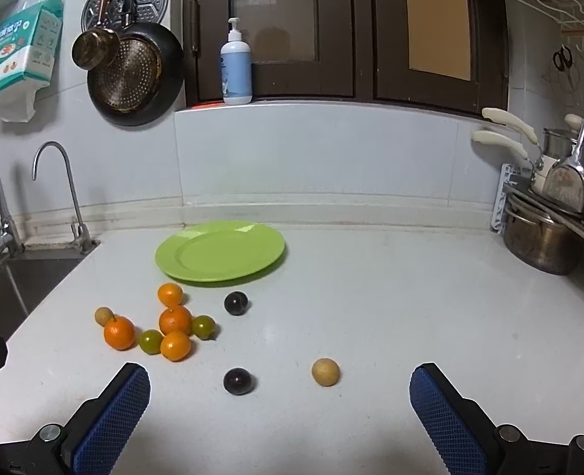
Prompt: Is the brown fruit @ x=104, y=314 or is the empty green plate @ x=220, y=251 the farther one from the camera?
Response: the empty green plate

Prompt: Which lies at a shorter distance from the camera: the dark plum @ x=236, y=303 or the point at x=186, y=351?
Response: the point at x=186, y=351

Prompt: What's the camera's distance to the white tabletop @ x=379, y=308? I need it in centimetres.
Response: around 39.5 centimetres

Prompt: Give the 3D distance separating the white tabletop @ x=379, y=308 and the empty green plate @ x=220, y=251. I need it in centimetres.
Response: around 28.0 centimetres

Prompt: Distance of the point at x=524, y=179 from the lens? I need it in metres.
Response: around 0.559 metres

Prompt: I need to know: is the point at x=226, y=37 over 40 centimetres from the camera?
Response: yes

